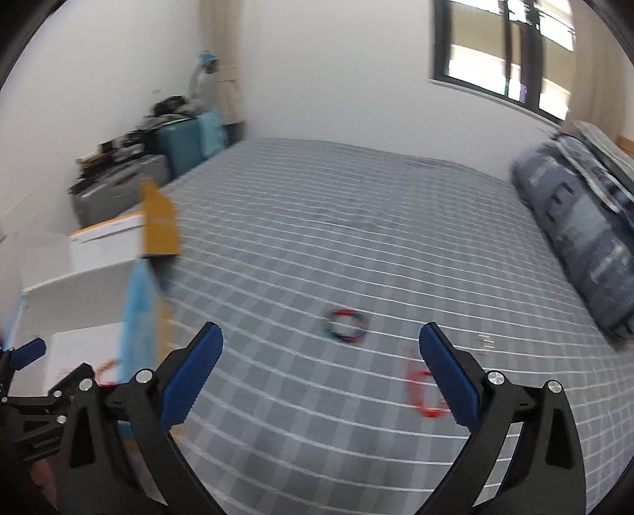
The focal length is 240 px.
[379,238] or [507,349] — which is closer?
[507,349]

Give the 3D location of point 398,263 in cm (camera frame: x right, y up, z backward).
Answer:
(15.5, -1.1, -49.7)

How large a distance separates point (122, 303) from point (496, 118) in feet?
4.511

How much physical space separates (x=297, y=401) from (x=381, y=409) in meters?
0.102

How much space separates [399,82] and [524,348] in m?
1.073

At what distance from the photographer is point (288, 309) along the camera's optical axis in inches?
15.01

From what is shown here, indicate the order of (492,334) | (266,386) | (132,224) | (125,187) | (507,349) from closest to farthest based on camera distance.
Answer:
(266,386), (507,349), (492,334), (132,224), (125,187)

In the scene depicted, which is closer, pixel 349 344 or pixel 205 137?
pixel 349 344

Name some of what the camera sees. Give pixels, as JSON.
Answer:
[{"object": "multicoloured bracelet", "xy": [347, 326]}, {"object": "red cord bracelet", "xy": [418, 390]}, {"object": "folded blue quilt", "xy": [587, 230]}, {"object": "window", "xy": [503, 56]}]

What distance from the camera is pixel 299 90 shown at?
3.247 ft

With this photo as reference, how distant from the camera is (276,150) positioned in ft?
3.419

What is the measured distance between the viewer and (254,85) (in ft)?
3.361

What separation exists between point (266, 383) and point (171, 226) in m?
0.364

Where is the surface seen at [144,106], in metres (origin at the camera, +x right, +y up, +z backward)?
(-0.888, 0.750, -0.779)

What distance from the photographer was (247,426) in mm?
227

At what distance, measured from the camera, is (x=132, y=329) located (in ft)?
0.652

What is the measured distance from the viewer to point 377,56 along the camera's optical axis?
0.787m

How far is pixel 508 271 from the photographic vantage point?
1.588 ft
